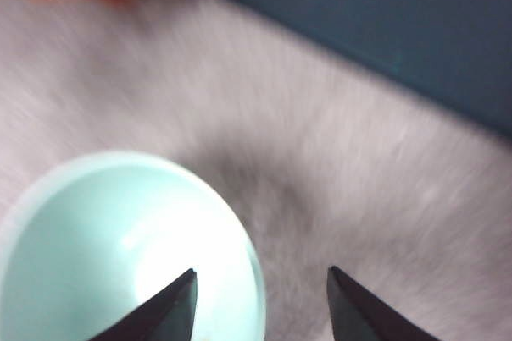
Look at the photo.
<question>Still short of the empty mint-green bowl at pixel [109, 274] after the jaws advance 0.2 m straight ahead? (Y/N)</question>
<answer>N.</answer>
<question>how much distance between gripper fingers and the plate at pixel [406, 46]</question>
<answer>It's 0.138 m.</answer>
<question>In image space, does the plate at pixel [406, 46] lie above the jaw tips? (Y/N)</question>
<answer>Y.</answer>
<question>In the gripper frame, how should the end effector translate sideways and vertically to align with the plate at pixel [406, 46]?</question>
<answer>The sideways and vertical offset from the gripper's axis to the plate at pixel [406, 46] is 0.071 m right and 0.069 m up.</answer>
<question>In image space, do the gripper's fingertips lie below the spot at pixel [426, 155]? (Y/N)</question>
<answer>Y.</answer>
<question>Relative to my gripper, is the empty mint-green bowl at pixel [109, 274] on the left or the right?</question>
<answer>Left, as far as I can tell.</answer>
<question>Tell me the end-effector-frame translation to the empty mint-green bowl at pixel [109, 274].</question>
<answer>It's 0.082 m left, 0.046 m down and 0.073 m forward in the gripper's frame.</answer>
